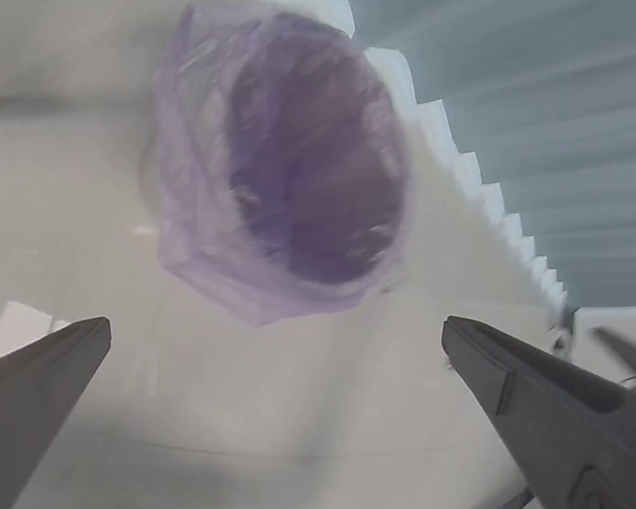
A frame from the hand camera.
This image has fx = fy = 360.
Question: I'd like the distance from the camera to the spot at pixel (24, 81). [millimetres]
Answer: The spot at pixel (24, 81) sits about 288 mm away.

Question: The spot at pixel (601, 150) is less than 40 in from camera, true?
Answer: Yes.

